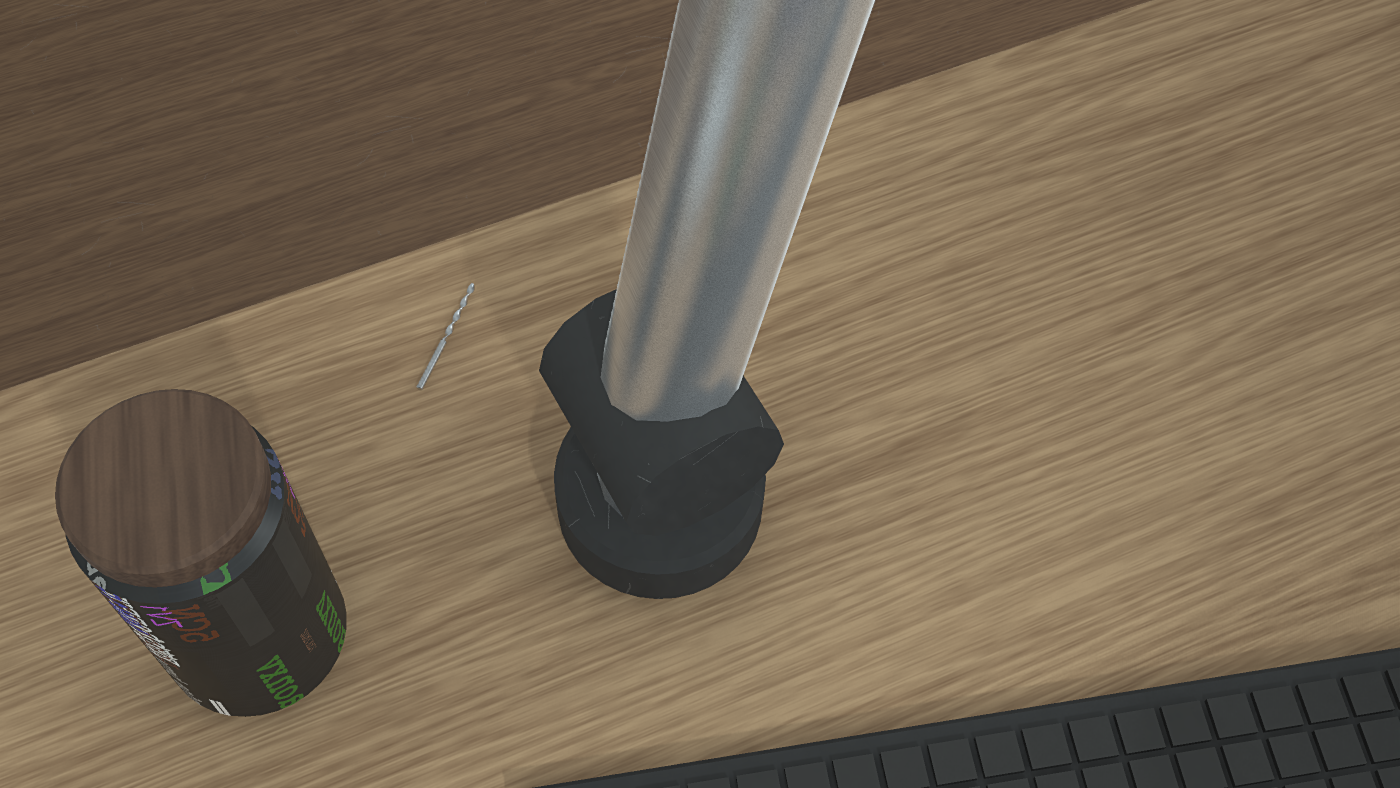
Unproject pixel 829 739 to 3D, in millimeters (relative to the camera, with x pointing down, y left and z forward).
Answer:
(138, -52, 636)

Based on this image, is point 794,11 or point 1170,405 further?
point 1170,405

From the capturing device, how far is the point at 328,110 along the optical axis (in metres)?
1.94

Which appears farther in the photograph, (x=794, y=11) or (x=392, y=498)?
(x=392, y=498)

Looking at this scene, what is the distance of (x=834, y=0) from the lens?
40.2 cm

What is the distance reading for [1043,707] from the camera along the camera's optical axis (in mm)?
631

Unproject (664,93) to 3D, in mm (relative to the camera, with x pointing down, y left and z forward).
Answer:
(-86, 10, 456)

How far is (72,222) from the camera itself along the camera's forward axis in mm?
1855

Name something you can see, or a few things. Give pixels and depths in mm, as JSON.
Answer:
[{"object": "jar", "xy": [202, 550], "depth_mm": 509}]

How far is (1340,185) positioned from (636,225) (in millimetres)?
431

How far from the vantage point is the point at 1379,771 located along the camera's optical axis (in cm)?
61.8

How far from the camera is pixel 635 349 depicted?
1.774ft

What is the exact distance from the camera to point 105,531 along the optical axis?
20.13 inches

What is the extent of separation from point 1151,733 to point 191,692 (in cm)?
37.5

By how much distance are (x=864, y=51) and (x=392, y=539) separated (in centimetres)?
146.1

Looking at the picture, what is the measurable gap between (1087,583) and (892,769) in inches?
4.90

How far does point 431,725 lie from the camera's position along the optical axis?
636 millimetres

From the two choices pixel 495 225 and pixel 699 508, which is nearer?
pixel 699 508
